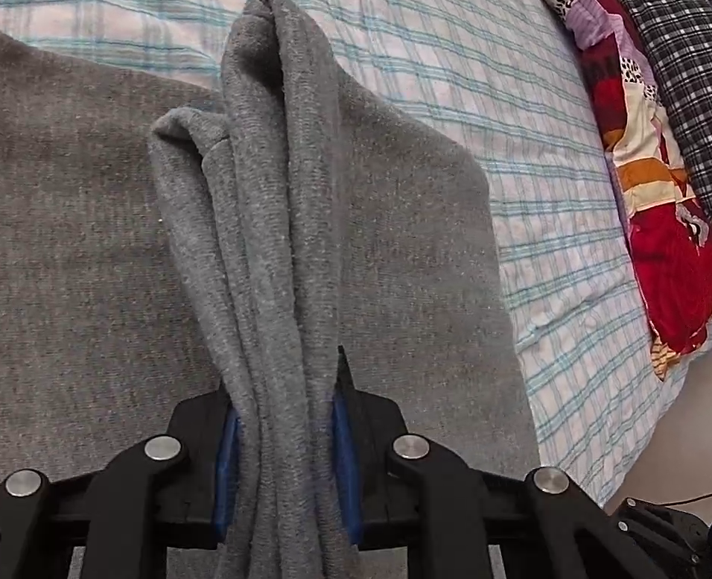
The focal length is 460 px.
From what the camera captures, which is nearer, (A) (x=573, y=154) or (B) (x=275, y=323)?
(B) (x=275, y=323)

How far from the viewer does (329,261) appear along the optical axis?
10.4 centimetres

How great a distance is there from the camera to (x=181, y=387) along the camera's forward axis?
151 millimetres

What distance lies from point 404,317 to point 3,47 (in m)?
0.176

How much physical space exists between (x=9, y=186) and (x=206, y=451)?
0.113m

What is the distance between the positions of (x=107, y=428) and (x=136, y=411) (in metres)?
0.012

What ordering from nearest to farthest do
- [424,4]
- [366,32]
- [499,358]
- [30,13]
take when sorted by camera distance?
1. [30,13]
2. [499,358]
3. [366,32]
4. [424,4]

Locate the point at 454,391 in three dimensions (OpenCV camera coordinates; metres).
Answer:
(0.042, 0.043, 0.188)

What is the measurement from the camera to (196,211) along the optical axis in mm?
109

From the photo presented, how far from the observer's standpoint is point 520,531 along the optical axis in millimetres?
71

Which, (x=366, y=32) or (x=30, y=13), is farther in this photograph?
(x=366, y=32)

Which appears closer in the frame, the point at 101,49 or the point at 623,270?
the point at 101,49

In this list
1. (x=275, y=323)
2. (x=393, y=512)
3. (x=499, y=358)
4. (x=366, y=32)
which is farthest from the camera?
(x=366, y=32)

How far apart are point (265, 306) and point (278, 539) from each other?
2.07 inches

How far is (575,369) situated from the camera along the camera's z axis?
35.4cm

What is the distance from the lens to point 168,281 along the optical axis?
0.154 m

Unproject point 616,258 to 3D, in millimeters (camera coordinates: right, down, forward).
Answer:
(308, -28, 476)

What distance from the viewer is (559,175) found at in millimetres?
415

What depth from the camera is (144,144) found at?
0.478ft

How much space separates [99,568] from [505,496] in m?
0.069

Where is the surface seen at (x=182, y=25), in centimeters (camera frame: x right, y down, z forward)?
(-7.9, -12.5, 18.0)

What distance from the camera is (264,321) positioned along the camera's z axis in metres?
0.098

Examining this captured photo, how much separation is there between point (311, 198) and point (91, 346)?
9.1 centimetres
